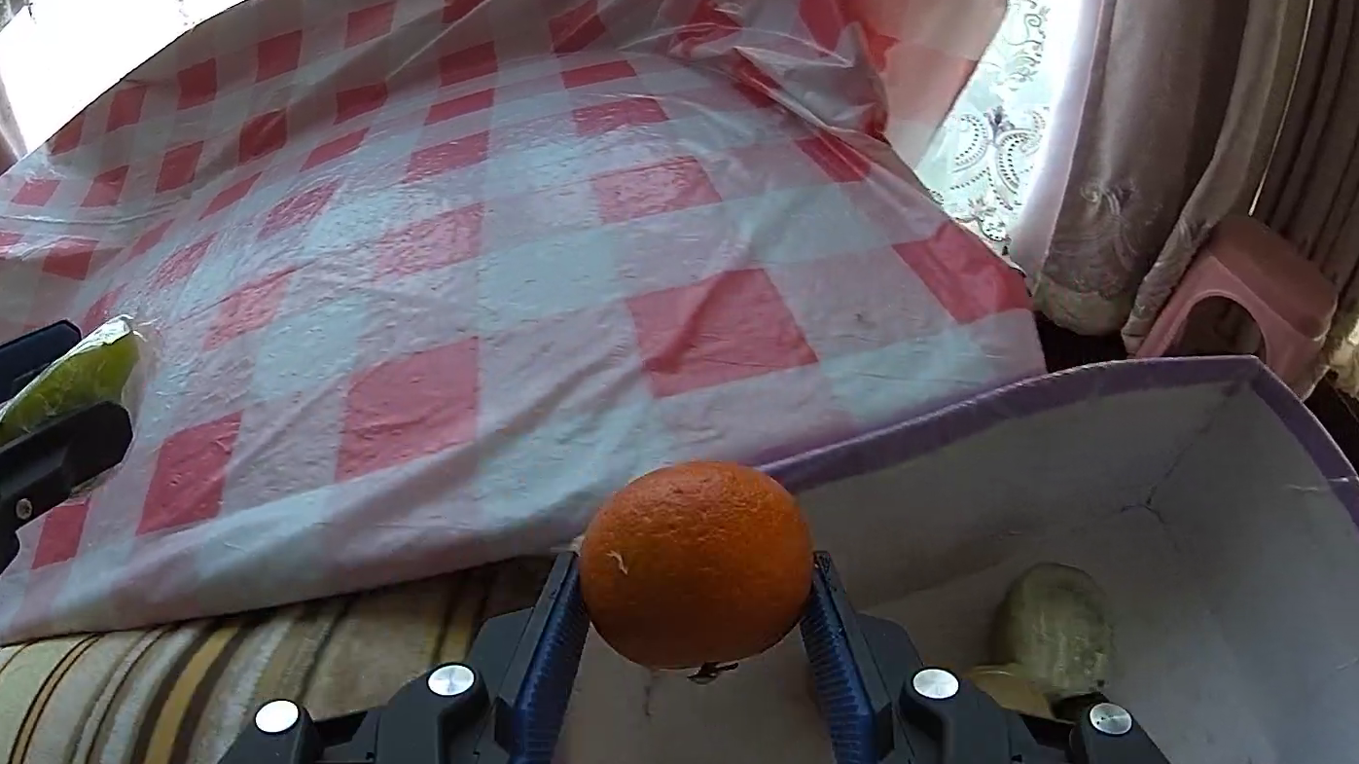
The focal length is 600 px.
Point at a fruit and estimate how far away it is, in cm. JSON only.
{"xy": [693, 567], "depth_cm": 9.5}
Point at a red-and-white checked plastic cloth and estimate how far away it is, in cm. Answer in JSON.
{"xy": [498, 216], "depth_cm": 27.2}
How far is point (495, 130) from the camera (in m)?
0.35
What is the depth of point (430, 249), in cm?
26.0
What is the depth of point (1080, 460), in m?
0.21
